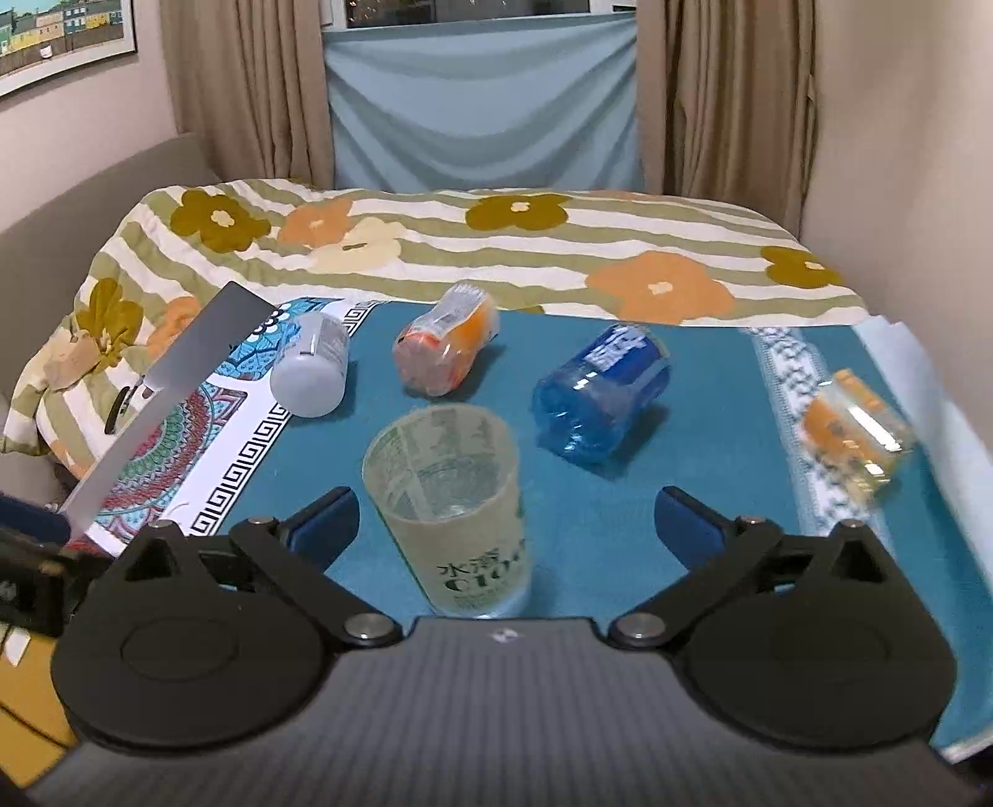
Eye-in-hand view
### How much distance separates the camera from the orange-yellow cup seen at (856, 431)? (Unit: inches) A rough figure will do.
9 in

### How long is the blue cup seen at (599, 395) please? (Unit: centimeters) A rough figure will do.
10 cm

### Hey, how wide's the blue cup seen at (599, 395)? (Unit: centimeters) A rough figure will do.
6 cm

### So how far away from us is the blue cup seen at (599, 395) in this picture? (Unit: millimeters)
267 mm

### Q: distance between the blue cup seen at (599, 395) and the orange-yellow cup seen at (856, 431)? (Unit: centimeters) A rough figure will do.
18 cm

